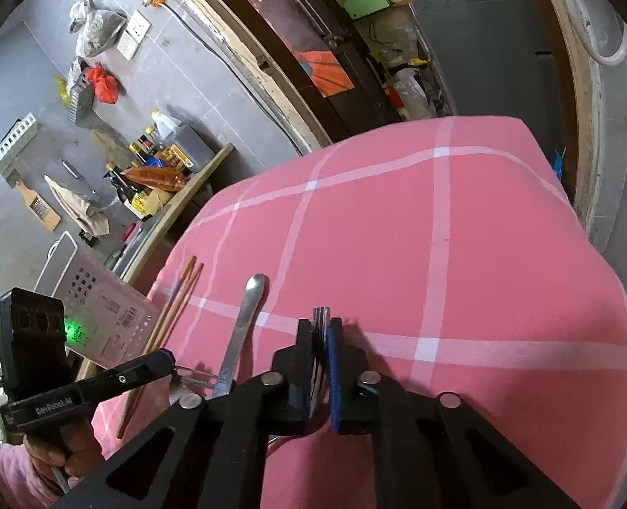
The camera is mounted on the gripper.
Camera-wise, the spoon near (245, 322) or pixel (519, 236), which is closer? Pixel (519, 236), it seems.
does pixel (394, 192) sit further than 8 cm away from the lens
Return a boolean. True
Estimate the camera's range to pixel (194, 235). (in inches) Close to 13 in.
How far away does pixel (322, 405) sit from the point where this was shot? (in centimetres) It's about 10 cm away.
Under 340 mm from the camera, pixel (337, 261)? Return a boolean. True
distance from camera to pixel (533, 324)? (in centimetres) It's roughly 7 cm from the lens.
